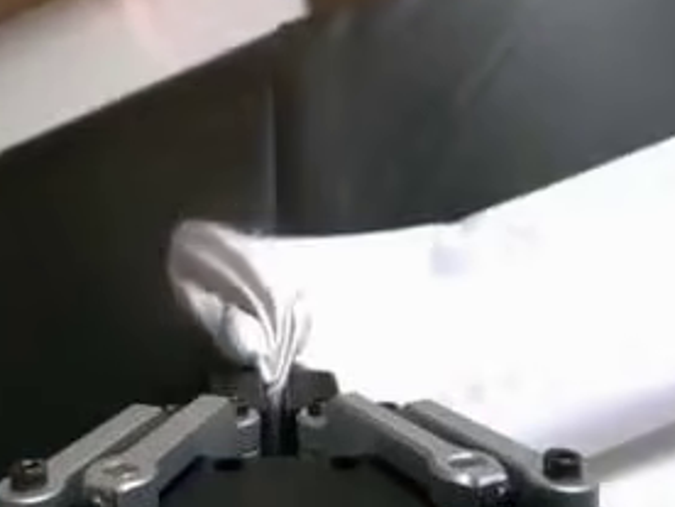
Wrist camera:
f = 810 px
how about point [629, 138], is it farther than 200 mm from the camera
yes
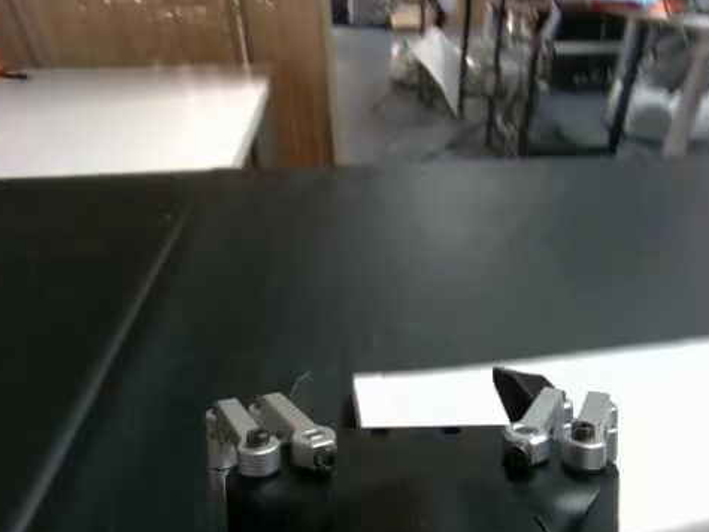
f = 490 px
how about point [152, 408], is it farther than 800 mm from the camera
no
